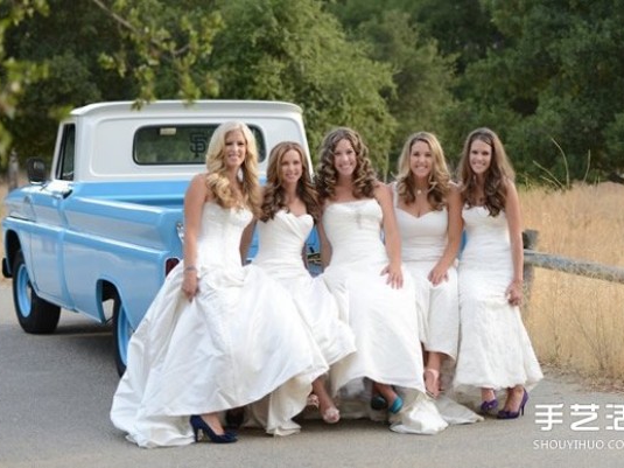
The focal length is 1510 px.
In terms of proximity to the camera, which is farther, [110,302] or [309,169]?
[110,302]

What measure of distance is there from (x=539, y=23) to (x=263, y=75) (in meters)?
4.54

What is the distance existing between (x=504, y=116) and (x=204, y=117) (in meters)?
15.6

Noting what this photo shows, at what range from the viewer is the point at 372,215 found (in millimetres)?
8828

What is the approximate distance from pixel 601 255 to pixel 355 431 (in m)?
6.36

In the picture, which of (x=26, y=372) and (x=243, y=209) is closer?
(x=243, y=209)

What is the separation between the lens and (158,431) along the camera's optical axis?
26.6ft

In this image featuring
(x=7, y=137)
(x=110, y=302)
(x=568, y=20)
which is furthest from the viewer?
(x=568, y=20)

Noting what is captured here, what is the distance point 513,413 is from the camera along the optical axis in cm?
872

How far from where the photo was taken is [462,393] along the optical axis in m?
8.96

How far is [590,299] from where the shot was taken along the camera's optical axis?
36.9ft

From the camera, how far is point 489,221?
892 cm

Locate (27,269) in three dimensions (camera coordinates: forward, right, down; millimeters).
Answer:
(12690, -2398, 295)

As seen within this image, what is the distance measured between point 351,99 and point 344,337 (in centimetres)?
1661

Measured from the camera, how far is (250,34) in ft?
77.6

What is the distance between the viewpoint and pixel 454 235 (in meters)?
8.95

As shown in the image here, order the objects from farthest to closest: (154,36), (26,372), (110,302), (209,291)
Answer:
(110,302) > (26,372) > (209,291) > (154,36)

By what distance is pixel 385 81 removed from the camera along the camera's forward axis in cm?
2681

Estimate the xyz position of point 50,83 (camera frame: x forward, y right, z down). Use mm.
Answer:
(24911, -4322, -2489)

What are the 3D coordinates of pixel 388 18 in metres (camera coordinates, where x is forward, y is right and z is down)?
(43.90, 2.25, -6.29)

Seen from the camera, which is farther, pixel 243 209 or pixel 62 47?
pixel 62 47

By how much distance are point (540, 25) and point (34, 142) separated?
879cm

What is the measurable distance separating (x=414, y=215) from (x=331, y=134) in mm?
701
